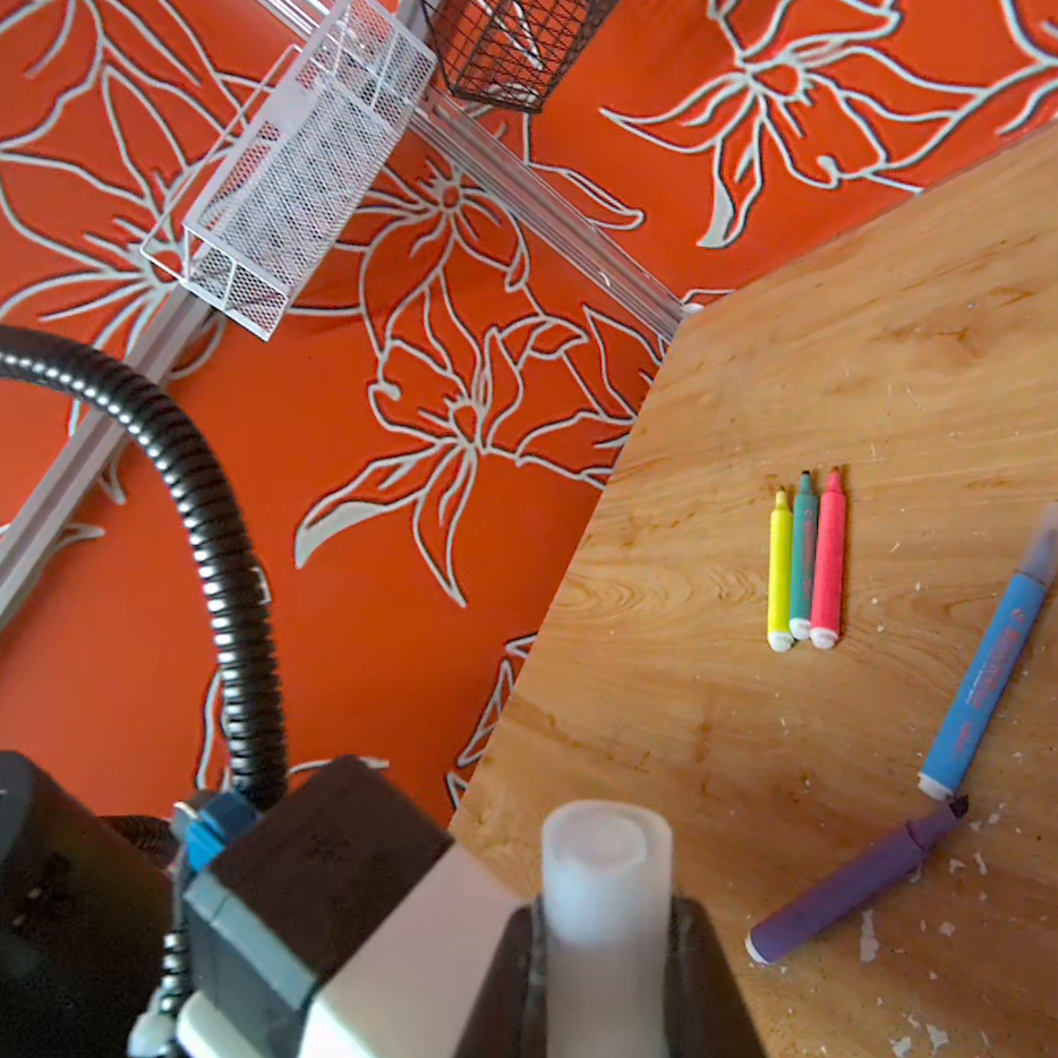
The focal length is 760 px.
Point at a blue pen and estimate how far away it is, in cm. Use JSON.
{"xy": [962, 733], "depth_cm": 32.3}
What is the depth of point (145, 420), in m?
0.137
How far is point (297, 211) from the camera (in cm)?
61.3
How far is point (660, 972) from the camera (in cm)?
8.5
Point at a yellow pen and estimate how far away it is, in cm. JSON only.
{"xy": [781, 515], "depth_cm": 51.0}
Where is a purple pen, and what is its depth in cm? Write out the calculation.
Position in the image: (901, 851)
Opposite edges: (751, 956), (968, 806)
Size in pixels = √((968 - 751)² + (956 - 806)²) = 264 px
Actual size ≈ 11.9 cm
Distance from the camera = focal length × actual size / size in pixels = 760 × 11.9 / 264 = 34.3 cm
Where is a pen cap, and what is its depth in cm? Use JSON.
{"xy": [606, 842], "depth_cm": 8.6}
